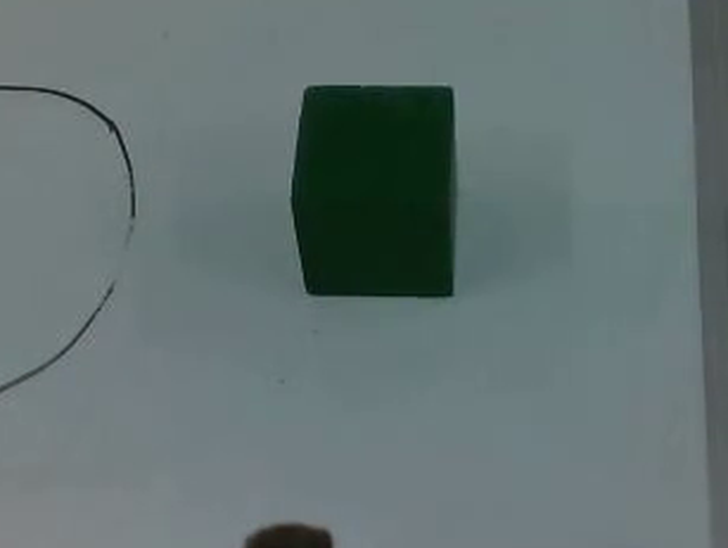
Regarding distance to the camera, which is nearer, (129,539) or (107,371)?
(129,539)

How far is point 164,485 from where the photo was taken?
43.5 centimetres

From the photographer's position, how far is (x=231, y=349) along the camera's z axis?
0.462 meters

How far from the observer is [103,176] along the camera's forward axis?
20.25 inches

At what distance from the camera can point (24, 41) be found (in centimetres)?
56.4

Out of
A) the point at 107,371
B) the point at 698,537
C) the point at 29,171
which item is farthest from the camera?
the point at 29,171

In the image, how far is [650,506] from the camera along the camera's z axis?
41.4cm

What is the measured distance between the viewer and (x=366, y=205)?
0.429 meters

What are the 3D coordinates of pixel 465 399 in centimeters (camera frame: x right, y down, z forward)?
(3.1, 3.9, 44.2)

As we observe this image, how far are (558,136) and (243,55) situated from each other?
12.6cm

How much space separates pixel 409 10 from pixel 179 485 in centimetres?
21.6

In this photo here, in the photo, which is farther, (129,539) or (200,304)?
(200,304)

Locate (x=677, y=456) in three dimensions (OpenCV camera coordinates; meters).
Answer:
(0.092, 0.053, 0.423)

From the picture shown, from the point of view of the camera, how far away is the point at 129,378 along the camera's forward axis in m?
0.459

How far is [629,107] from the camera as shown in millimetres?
511

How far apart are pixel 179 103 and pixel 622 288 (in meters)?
0.181

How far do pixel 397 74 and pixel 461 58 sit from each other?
25 millimetres

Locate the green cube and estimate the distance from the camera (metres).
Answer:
(378, 190), 0.428 metres
